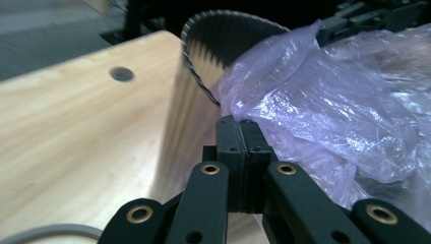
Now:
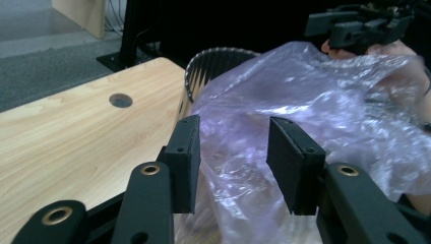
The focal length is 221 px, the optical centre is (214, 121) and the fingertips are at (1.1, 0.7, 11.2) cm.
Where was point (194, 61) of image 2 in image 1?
[190, 28]
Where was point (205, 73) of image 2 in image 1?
[205, 42]
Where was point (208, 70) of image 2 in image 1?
[208, 38]
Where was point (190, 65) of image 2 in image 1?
[186, 32]
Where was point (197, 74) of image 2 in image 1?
[195, 43]
